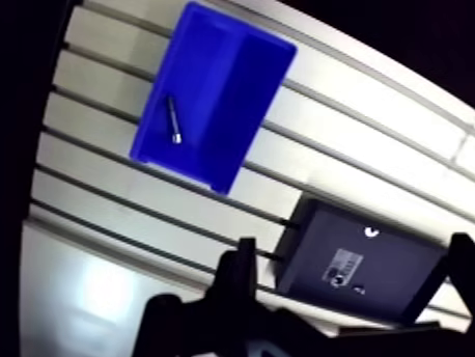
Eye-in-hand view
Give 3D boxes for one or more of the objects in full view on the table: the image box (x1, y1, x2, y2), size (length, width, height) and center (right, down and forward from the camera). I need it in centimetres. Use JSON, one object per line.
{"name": "blue plastic bin", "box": [130, 3, 296, 194], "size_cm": [16.2, 10.3, 7.1], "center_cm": [-2.8, -7.5, 37.9]}

